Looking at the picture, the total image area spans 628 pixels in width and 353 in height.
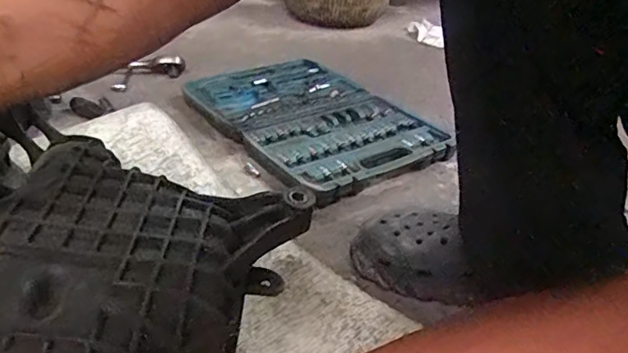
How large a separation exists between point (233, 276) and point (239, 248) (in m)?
0.018

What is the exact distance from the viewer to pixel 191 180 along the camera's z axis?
23.94 inches

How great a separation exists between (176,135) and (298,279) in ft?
0.789

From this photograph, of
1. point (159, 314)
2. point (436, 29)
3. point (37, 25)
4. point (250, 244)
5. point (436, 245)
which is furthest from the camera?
point (436, 29)

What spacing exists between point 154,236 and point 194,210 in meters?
0.035

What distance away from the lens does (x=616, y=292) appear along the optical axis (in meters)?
0.169

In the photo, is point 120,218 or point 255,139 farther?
point 255,139

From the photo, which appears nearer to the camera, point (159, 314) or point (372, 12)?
point (159, 314)

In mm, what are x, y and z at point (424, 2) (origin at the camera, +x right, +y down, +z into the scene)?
(304, -480, 1465)

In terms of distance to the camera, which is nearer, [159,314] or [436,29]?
[159,314]

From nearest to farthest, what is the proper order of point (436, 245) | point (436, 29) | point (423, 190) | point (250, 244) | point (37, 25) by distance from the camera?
1. point (37, 25)
2. point (250, 244)
3. point (436, 245)
4. point (423, 190)
5. point (436, 29)

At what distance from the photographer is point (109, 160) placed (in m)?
0.394

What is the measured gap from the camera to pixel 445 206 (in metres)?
0.691

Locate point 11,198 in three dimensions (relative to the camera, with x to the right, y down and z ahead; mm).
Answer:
(-199, 14, 351)

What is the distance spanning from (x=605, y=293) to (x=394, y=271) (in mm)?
358

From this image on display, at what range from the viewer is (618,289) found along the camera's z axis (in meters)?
0.170

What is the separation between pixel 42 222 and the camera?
13.08 inches

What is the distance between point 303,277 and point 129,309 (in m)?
0.244

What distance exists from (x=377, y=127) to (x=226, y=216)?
0.503m

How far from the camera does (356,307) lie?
0.486 meters

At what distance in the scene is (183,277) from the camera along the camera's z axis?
31.8cm

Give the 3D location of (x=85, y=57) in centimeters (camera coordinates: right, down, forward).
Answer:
(-11.6, -6.1, 27.2)

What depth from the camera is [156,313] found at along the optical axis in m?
0.298
